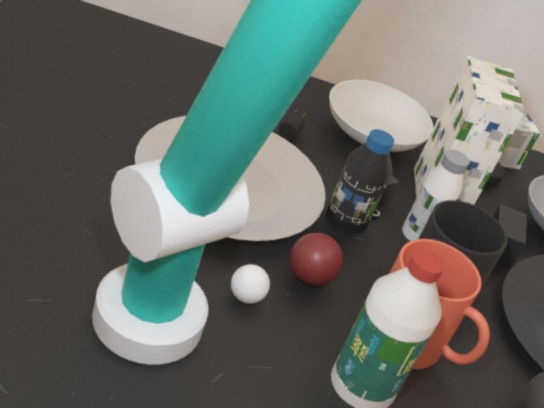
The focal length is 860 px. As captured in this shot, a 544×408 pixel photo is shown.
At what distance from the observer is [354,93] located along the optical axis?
1242 millimetres

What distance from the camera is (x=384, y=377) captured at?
793 mm

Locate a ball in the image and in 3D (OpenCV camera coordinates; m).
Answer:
(250, 284), at (-0.022, 0.081, 0.866)

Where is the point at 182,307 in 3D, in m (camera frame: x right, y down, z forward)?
(-0.083, 0.096, 0.797)

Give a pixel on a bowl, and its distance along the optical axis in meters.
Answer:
[379, 113], 1.248 meters

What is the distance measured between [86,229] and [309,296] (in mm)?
248

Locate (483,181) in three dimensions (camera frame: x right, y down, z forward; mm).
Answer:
(261, -28, 1054)

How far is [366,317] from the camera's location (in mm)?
777

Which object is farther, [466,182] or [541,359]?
[466,182]

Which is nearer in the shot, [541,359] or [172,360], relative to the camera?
[172,360]

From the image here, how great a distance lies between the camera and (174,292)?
0.770 m

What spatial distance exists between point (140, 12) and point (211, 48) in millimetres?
248

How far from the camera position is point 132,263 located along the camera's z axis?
2.512 ft

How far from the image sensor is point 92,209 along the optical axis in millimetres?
937

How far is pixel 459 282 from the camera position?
89.1 cm

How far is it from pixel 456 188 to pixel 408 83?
1.646 ft

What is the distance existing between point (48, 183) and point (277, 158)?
288 millimetres

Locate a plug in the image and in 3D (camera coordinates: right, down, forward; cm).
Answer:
(291,126), at (2.6, -10.2, 112.7)

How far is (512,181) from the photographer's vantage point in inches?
47.96

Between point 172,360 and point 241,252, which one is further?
point 241,252
